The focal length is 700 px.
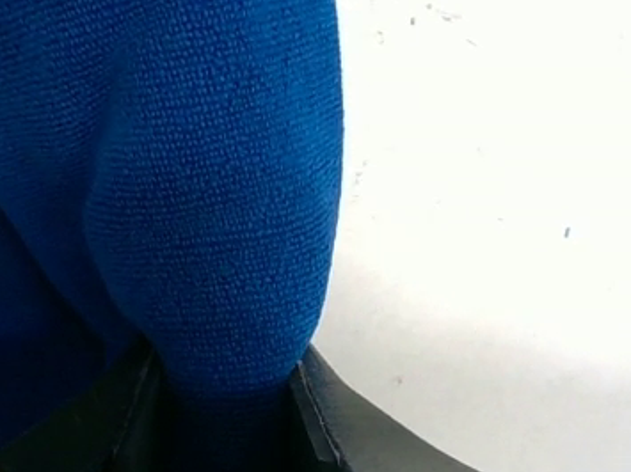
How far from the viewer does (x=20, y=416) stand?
0.135 meters

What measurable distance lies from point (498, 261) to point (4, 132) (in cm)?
19.0

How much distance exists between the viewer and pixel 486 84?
241mm

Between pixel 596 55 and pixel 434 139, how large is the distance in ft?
0.285

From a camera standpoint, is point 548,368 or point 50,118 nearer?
point 50,118

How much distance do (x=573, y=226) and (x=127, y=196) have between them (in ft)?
0.724

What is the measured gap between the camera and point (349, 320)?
22.1 cm

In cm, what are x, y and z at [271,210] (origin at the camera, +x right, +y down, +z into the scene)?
(-0.7, -0.4, 10.7)

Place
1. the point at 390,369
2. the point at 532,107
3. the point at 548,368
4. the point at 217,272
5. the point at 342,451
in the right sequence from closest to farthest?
the point at 342,451, the point at 217,272, the point at 390,369, the point at 532,107, the point at 548,368

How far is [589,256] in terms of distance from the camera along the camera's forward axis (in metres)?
0.293

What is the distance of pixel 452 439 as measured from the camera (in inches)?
10.27

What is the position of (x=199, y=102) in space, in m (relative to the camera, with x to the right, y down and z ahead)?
(-0.017, -0.019, 0.101)

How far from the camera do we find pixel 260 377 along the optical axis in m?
0.112

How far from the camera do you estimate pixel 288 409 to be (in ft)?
0.373

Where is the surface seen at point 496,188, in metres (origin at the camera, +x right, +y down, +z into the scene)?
(0.062, -0.016, 0.253)

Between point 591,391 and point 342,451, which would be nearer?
point 342,451

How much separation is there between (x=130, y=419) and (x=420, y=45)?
0.538ft

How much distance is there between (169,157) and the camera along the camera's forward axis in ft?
0.332

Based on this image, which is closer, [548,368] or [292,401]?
[292,401]

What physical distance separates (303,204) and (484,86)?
0.487 ft

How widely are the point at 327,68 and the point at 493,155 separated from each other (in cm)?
14.7

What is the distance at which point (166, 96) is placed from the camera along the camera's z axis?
0.330 ft

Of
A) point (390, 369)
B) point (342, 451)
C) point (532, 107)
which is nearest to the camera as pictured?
point (342, 451)
